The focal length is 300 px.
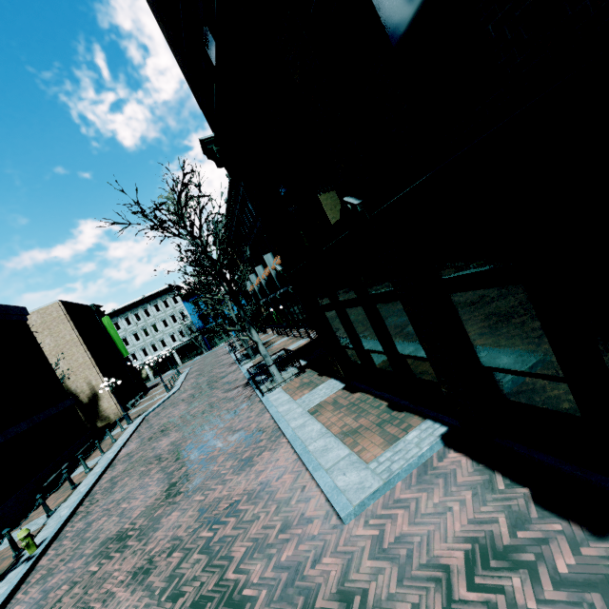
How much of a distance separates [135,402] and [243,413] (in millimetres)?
23931

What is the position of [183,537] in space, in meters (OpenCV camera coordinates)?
(-2.52, 4.83, 6.32)

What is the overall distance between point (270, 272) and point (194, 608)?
71.0 ft

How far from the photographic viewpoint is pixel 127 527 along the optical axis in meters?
7.84

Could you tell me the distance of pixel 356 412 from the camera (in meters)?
7.58

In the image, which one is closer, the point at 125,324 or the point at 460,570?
the point at 460,570

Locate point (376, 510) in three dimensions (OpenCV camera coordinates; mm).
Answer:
(1096, 3142, 4645)

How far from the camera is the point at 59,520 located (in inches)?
403

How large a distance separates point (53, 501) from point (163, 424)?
5.25 metres

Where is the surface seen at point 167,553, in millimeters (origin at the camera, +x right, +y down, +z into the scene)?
(-2717, 4951, 6059)

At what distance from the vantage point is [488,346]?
13.4 ft

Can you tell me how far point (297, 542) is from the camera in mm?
4777

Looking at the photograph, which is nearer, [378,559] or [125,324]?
[378,559]

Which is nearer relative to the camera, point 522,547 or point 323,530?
point 522,547

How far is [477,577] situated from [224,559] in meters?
4.03

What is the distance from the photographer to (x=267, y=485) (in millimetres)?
6625

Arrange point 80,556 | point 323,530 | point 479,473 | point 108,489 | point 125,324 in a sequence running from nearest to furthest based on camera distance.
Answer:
1. point 479,473
2. point 323,530
3. point 80,556
4. point 108,489
5. point 125,324

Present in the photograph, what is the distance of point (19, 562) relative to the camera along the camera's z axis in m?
8.55

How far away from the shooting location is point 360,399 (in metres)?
8.16

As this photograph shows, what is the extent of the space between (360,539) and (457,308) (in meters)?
3.53

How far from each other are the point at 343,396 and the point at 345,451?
2.67 meters

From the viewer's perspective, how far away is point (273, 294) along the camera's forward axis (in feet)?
103

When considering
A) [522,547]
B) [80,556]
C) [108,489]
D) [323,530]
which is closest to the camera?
[522,547]
